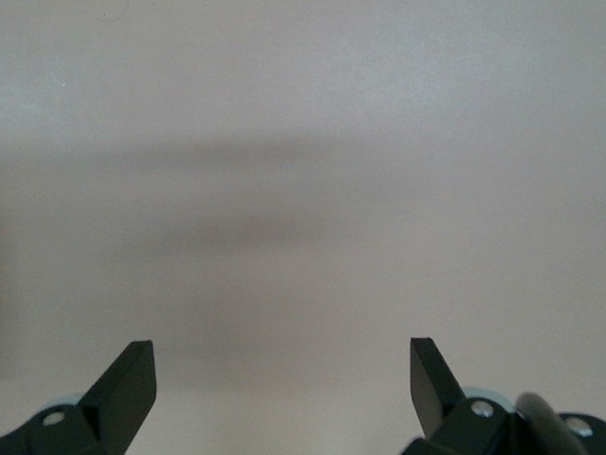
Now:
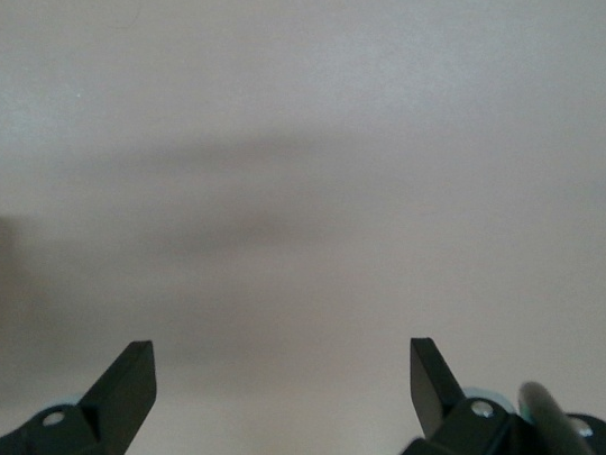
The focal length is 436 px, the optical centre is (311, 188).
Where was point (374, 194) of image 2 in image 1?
[349, 199]
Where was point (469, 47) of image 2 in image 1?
[450, 60]
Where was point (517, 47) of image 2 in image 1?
[497, 62]
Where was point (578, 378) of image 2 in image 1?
[543, 392]
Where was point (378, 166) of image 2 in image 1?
[355, 172]
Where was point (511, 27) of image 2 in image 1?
[491, 42]
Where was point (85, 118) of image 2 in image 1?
[69, 108]
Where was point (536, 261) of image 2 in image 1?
[507, 274]
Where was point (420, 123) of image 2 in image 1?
[398, 131]
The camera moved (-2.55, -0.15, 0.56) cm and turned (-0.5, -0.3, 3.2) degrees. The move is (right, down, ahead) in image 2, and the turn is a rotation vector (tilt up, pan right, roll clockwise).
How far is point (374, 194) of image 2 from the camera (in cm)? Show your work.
Same point in image 1: (349, 199)
Lens distortion: small
Corrected for the turn = (349, 199) rotated by (0.5, 0.3, -3.2) degrees = (352, 193)
Shift in x = 352 - 374 = -22 px
Pixels from centre = 352 - 311 = 41 px
Depth = (focal length * move right - pixels from centre * move ahead) / shift = (436 * (-2.55) - 41 * 0.56) / (-22) = (-1111.8 - 22.96) / (-22) = -1134.76 / (-22) = 51.6 cm
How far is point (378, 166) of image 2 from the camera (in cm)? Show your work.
Same point in image 1: (355, 172)
Lens distortion: small
Corrected for the turn = (355, 172) rotated by (0.5, 0.3, -3.2) degrees = (356, 166)
Shift in x = 356 - 378 = -22 px
Pixels from centre = 356 - 311 = 45 px
Depth = (focal length * move right - pixels from centre * move ahead) / shift = (436 * (-2.55) - 45 * 0.56) / (-22) = (-1111.8 - 25.2) / (-22) = -1137 / (-22) = 51.7 cm
